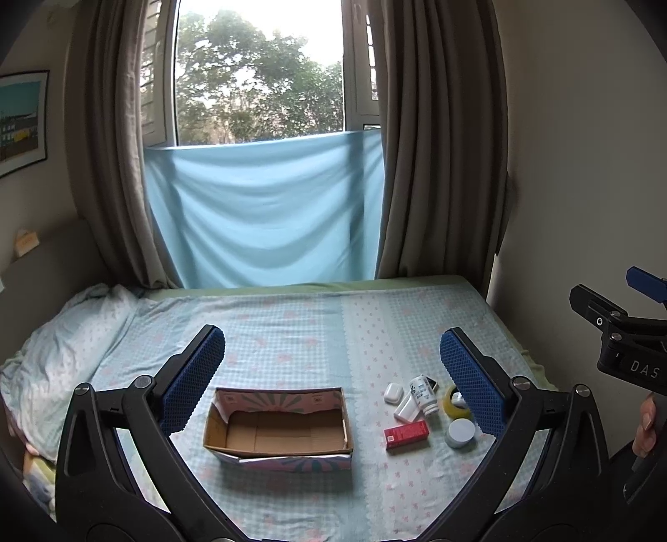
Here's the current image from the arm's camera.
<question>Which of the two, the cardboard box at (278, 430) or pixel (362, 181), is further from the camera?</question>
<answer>pixel (362, 181)</answer>
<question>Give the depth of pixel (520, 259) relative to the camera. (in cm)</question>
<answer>87.7 cm</answer>
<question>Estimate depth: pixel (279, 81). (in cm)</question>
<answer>97.6 cm</answer>
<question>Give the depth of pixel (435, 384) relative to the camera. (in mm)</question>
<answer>606 mm</answer>
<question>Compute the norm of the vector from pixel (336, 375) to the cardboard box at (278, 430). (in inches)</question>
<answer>9.2 in</answer>
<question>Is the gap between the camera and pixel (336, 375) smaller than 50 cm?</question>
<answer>nope</answer>
